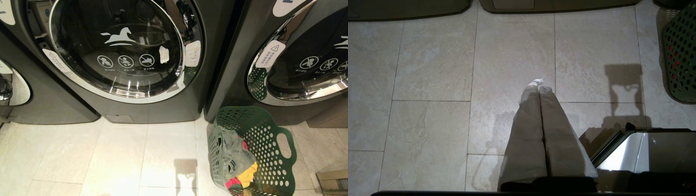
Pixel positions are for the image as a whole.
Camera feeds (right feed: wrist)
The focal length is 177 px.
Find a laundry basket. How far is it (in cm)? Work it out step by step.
Location: (681, 54)
Opposite edges: (679, 12), (679, 100)
Apparent size = 100 − 12 = 88 px
Real size ≈ 31.2 cm
Depth = focal length × real size / apparent size = 177 × 31.2 / 88 = 62.8 cm
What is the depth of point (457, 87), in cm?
71.8
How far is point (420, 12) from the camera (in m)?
0.737
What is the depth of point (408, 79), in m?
0.737
